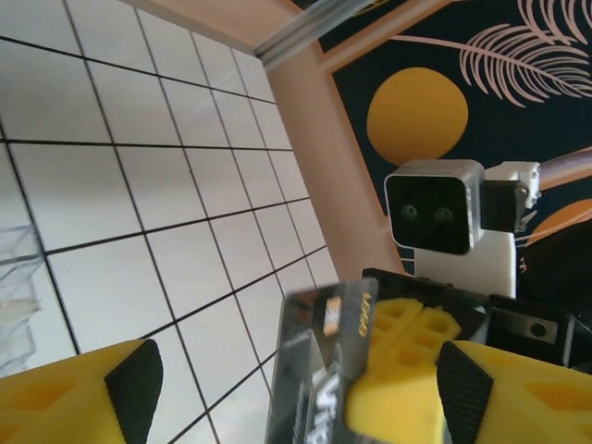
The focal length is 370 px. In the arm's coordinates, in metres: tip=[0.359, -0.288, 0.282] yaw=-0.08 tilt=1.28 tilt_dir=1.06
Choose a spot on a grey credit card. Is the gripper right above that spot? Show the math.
Grey credit card: pixel (310, 369)
Going straight down, the gripper lands at: (280, 360)
Offset right in the image ≈ 0.016 m
Offset up in the image ≈ 0.001 m
Image right, in the arm's axes = (cos(yaw), sin(yaw)) = (cos(-0.08), sin(-0.08)) = (0.997, -0.080)
Image up, in the arm's axes = (-sin(yaw), cos(yaw)) = (0.080, 0.997)
Move = offset right × image right + offset up × image up = 0.016 × (0.997, -0.080) + 0.001 × (0.080, 0.997) = (0.016, 0.000) m
Target = tip + move = (0.359, -0.288) + (0.016, 0.000) = (0.375, -0.288) m
Length of the move = √(0.016² + 0.000²) = 0.016 m
Lined up (within 0.02 m)? 0.016 < 0.02, so yes
